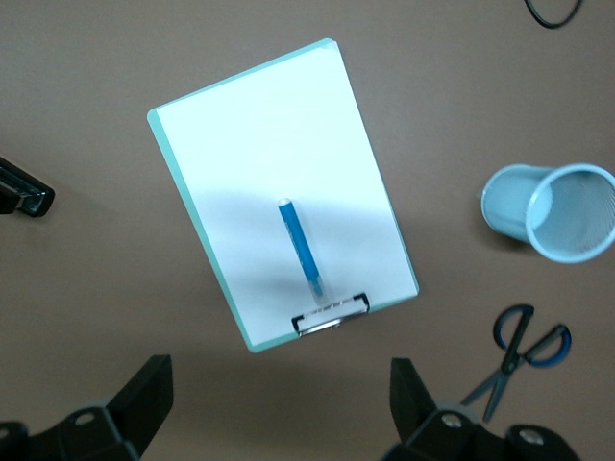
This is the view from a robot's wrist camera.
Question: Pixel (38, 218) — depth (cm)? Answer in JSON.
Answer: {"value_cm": 43.5}

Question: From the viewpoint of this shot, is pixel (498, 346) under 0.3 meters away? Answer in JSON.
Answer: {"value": false}

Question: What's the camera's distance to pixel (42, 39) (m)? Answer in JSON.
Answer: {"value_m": 0.399}

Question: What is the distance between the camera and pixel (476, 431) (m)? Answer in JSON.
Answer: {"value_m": 0.101}

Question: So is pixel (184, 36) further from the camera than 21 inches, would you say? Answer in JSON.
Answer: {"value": false}

